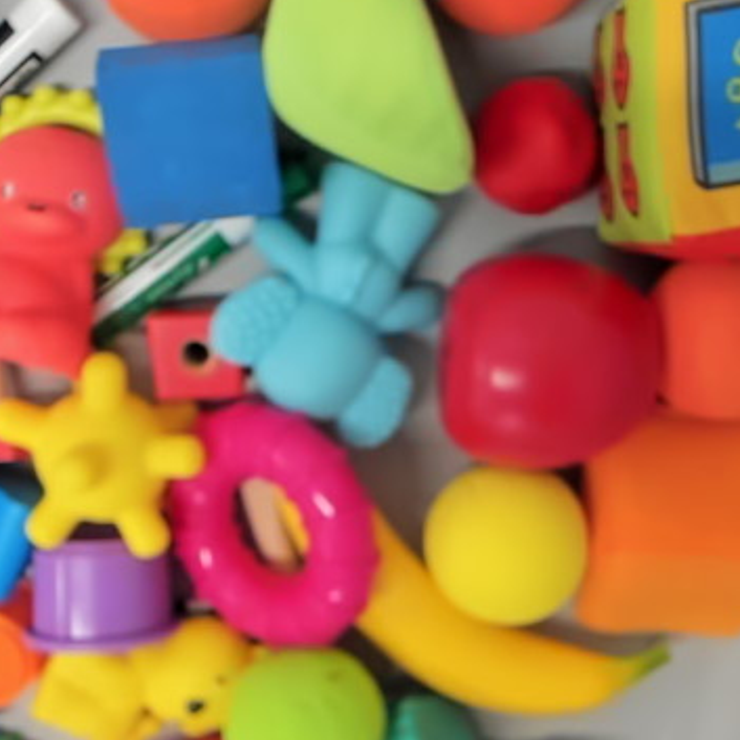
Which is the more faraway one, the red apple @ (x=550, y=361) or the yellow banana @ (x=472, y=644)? yellow banana
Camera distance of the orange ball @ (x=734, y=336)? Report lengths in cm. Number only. 36.0
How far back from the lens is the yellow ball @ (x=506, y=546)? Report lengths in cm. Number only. 37.7
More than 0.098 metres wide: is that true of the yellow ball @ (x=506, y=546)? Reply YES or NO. NO
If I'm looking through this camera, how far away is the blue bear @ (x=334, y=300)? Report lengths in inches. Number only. 14.5
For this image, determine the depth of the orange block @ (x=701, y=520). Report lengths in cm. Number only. 38.7
